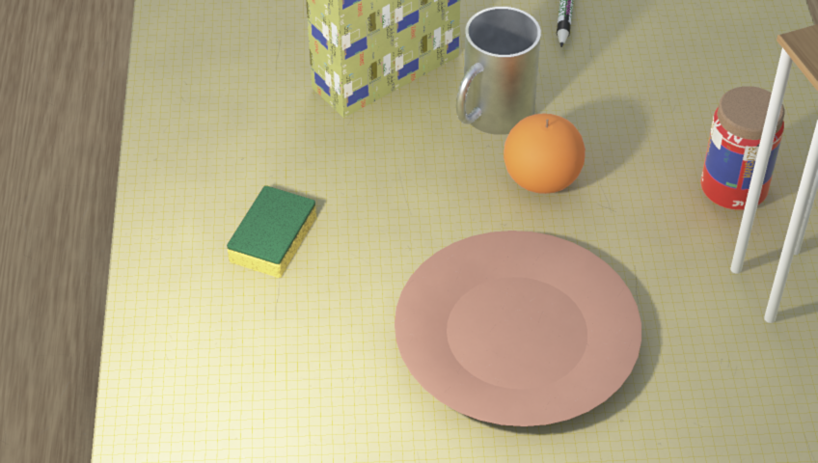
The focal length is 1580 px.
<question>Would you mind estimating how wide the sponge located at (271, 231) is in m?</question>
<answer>0.06</answer>
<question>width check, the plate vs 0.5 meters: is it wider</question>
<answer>Nope</answer>
